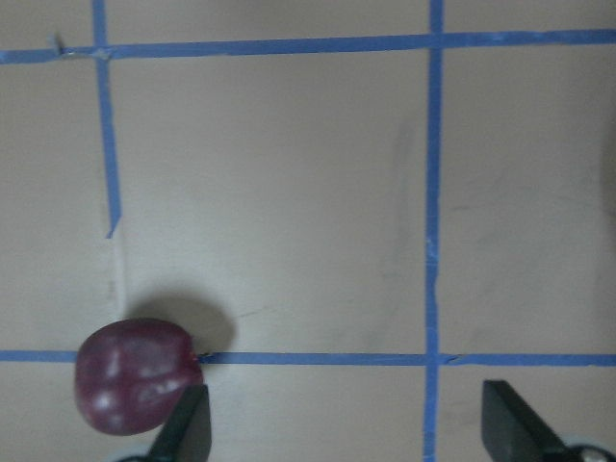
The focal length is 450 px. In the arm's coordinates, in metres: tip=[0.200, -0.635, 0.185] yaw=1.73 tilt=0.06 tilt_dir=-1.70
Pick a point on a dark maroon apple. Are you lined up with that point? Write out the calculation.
Dark maroon apple: pixel (136, 366)
Going straight down, the gripper lands at: (340, 283)
Error right in the image ≈ -0.141 m
Error up in the image ≈ -0.045 m
Image right, in the arm's axes = (cos(yaw), sin(yaw)) = (cos(1.73), sin(1.73)) = (-0.159, 0.987)
Image up, in the arm's axes = (-sin(yaw), cos(yaw)) = (-0.987, -0.159)
Move = error right · image right + error up · image up = -0.141 · (-0.159, 0.987) + (-0.045) · (-0.987, -0.159) = (0.067, -0.132) m
Goal = tip + move = (0.200, -0.635) + (0.067, -0.132) = (0.267, -0.767) m
Distance to move = √(0.067² + (-0.132)²) = 0.148 m
Lined up (within 0.02 m)? 0.148 ≥ 0.02, so no
